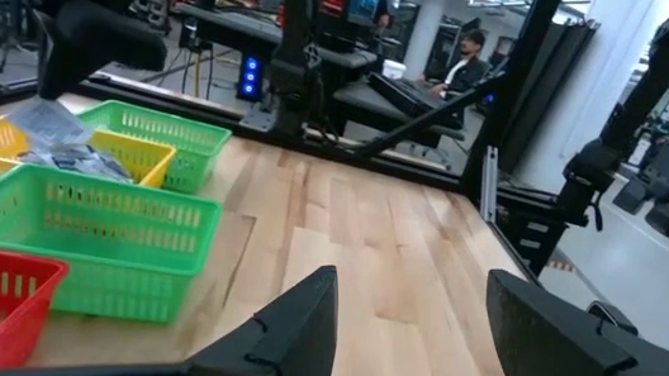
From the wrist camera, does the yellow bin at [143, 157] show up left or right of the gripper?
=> left
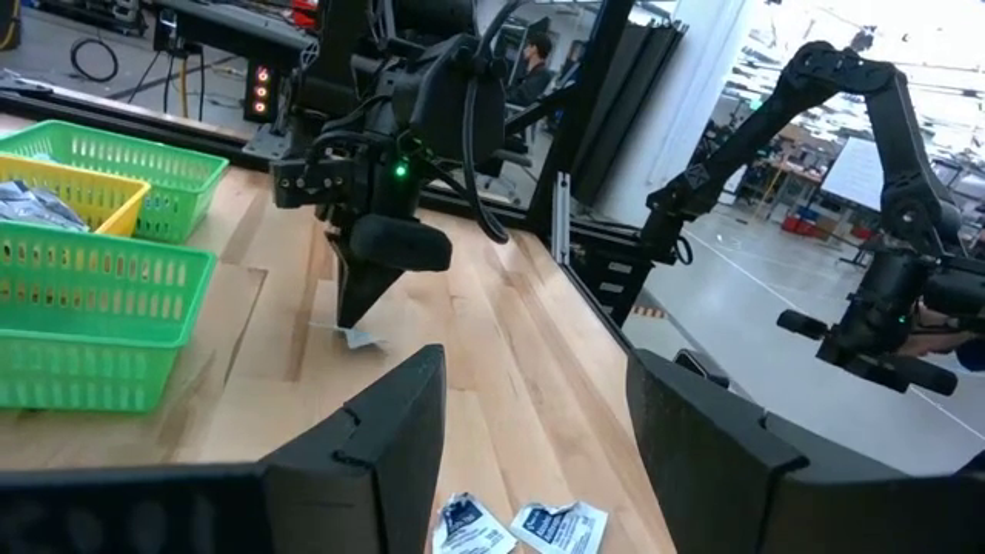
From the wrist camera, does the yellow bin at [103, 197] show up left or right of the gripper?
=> left
